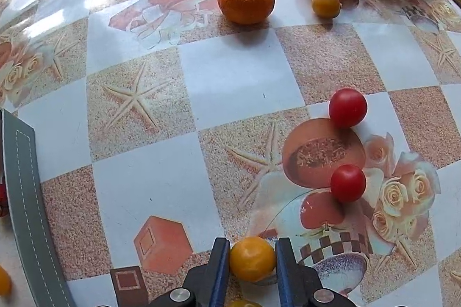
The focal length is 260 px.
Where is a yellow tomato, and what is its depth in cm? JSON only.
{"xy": [251, 256], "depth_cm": 11.2}
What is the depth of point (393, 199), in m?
0.147
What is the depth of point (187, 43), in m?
0.151
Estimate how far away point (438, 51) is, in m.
0.178
